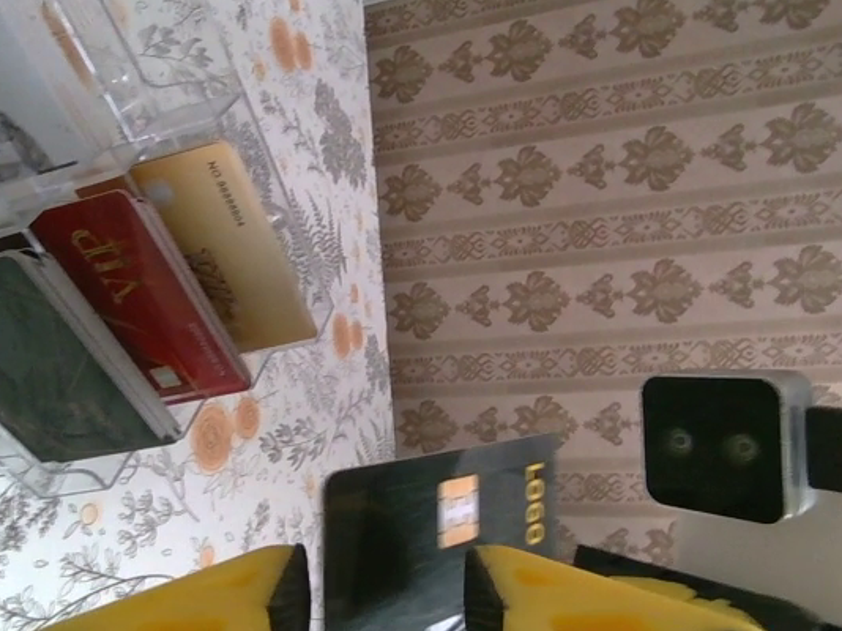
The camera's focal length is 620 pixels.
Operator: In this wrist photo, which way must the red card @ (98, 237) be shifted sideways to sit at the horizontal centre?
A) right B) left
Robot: A)
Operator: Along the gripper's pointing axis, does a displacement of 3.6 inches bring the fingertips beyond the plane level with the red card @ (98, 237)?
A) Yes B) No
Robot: B)
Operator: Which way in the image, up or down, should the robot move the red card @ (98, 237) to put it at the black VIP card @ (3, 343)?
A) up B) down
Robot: B)
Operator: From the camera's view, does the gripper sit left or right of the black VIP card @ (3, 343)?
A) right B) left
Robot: A)
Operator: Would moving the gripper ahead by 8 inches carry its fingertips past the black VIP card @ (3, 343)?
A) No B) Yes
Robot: B)
